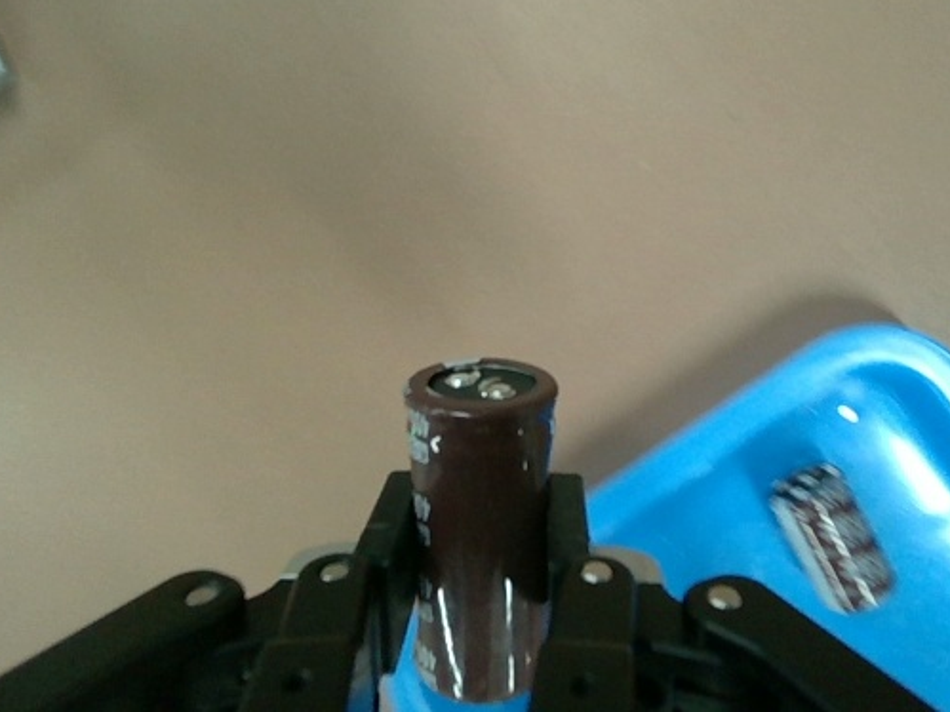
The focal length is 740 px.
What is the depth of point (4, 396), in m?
0.364
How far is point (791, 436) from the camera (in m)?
0.297
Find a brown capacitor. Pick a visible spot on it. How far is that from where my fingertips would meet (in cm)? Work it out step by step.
Where the fingertips would meet: at (483, 542), depth ≈ 16.4 cm
Brown capacitor: at (480, 465), depth ≈ 13.2 cm
Ahead = object depth − fingertip depth = 13.2 − 16.4 = -3.2 cm
Right of the fingertips ≈ 0.2 cm
Down from the fingertips ≈ -2.6 cm
Straight-line distance = √(ahead² + right² + down²) = √((-3.2)² + 0.2² + (-2.6)²) = 4.1 cm
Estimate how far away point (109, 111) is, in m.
0.344
